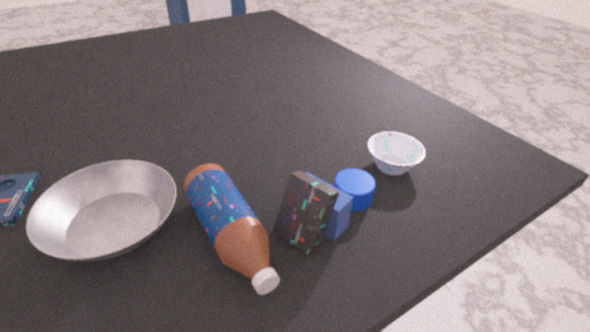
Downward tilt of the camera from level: 39 deg
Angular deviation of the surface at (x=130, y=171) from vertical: 34 deg
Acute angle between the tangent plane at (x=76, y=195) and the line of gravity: 39 deg
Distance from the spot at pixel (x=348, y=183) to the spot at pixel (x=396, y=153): 161 mm
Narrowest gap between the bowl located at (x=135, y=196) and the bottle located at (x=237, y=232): 13 mm
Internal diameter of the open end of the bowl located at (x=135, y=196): 183 mm
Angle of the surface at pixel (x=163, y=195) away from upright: 39 deg
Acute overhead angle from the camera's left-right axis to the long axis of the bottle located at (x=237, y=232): 59 deg
